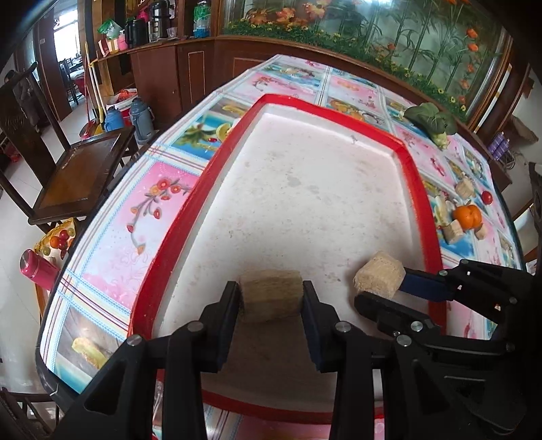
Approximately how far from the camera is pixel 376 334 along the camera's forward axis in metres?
0.121

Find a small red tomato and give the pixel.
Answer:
[487, 197]

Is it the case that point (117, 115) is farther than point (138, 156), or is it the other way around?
point (117, 115)

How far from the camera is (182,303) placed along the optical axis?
119 millimetres

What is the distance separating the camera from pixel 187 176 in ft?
0.551

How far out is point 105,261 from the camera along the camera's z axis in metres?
0.117

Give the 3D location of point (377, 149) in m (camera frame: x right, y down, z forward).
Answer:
(0.147, -0.113, 0.236)

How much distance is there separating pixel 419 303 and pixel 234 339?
0.148m

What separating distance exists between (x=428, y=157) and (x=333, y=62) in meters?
0.985

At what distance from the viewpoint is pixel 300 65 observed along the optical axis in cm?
39.2

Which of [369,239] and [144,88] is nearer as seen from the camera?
[369,239]

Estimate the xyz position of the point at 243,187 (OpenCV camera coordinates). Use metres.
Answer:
(-0.021, -0.038, 0.171)

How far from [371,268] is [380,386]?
0.284 feet

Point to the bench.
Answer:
[82, 176]

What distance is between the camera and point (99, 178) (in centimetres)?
47.0

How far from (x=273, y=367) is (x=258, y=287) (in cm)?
5.4

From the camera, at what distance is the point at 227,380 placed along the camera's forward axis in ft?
0.323

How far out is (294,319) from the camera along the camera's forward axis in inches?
4.82
